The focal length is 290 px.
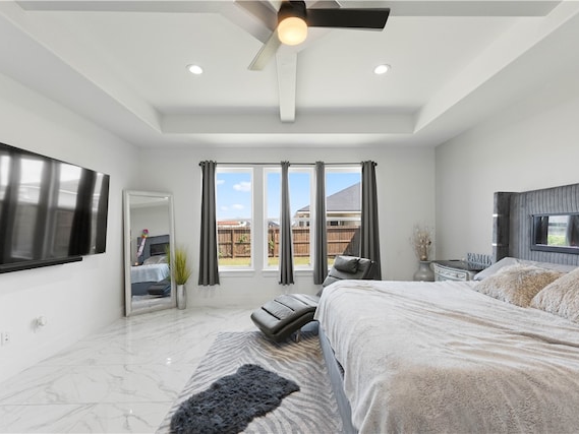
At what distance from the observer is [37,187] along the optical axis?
2579 millimetres

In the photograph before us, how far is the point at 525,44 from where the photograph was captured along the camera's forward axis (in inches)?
77.7

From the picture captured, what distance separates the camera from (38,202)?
260 centimetres

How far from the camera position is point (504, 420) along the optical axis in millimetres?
944

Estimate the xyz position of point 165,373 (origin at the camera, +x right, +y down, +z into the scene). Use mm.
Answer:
(-1047, 1328, 2458)

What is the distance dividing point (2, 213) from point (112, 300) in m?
1.94

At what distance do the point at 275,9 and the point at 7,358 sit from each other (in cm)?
333

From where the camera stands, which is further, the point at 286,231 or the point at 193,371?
the point at 286,231

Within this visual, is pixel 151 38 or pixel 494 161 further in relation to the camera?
pixel 494 161

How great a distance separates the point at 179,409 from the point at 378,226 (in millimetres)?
3475

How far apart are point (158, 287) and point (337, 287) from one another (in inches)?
119

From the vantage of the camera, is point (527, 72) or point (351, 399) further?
point (527, 72)

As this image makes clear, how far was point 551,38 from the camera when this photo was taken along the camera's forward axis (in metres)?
1.83

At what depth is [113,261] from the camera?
12.8 ft

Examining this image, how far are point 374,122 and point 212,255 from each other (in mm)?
3056

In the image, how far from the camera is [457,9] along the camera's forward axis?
1.72 metres

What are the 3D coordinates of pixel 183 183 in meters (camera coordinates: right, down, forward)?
(-1.66, -0.53, 4.56)

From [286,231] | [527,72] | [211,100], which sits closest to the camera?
[527,72]

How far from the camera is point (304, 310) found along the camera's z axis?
9.58 ft

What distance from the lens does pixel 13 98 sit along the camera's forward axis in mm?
2486

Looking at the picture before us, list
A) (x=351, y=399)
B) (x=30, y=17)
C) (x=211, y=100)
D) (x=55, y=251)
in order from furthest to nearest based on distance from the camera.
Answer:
1. (x=211, y=100)
2. (x=55, y=251)
3. (x=30, y=17)
4. (x=351, y=399)

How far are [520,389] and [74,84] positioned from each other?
11.6 feet

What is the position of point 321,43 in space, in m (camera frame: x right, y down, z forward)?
(0.26, -1.41, 2.30)
